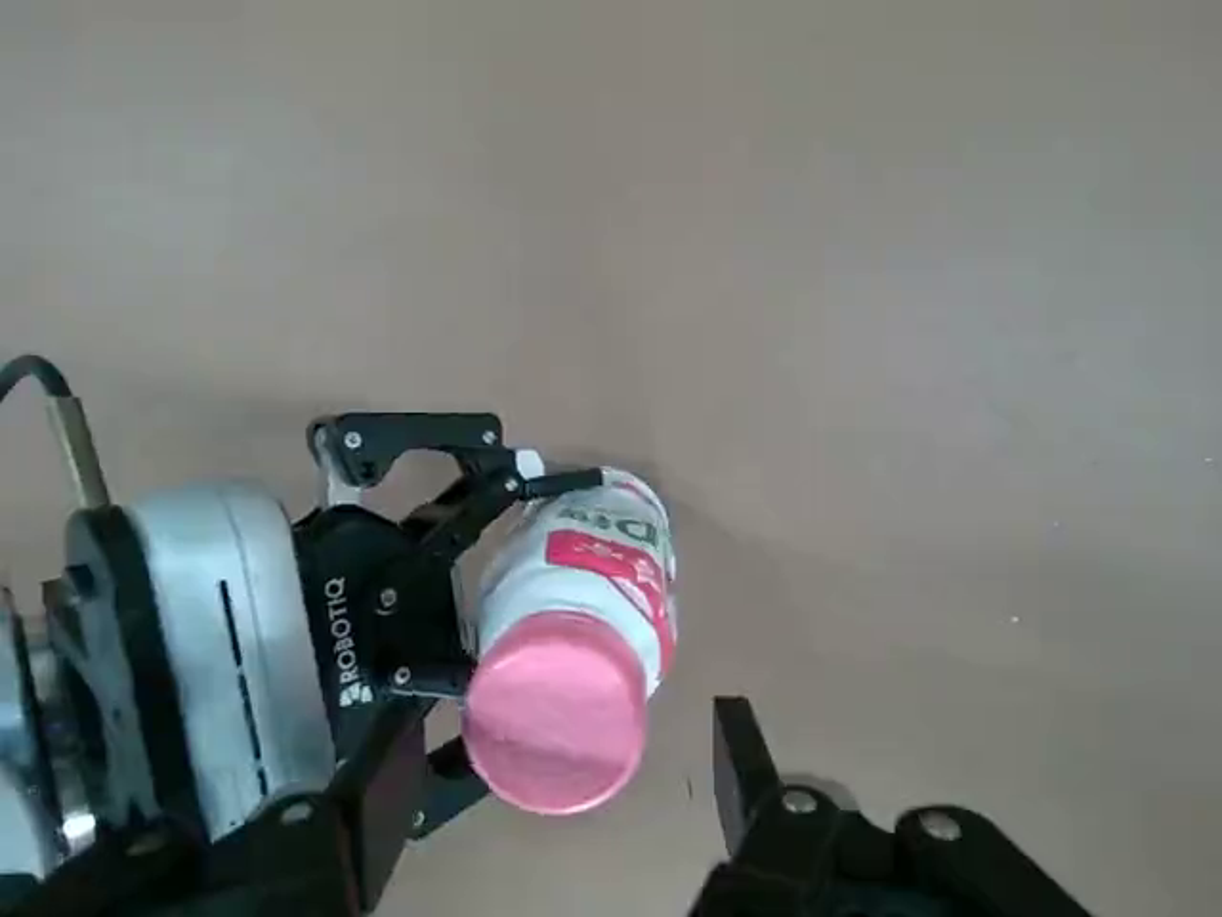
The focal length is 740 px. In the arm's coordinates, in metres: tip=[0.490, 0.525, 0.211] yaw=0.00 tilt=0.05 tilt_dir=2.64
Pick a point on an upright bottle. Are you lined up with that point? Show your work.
Upright bottle: at (575, 612)
Spot straight below the gripper: (573, 720)
Offset right in the image: about -0.001 m
Offset up in the image: about 0.017 m
Image right, in the arm's axes = (cos(yaw), sin(yaw)) = (cos(0.00), sin(0.00)) = (1.000, 0.000)
Image up, in the arm's axes = (-sin(yaw), cos(yaw)) = (0.000, 1.000)
Move = offset right * image right + offset up * image up = -0.001 * (1.000, 0.000) + 0.017 * (0.000, 1.000) = (-0.001, 0.017) m
Target = tip + move = (0.490, 0.525) + (-0.001, 0.017) = (0.489, 0.542) m
Length of the move = sqrt((-0.001)^2 + 0.017^2) = 0.017 m
Lined up (within 0.02 m)? 0.017 < 0.02, so yes
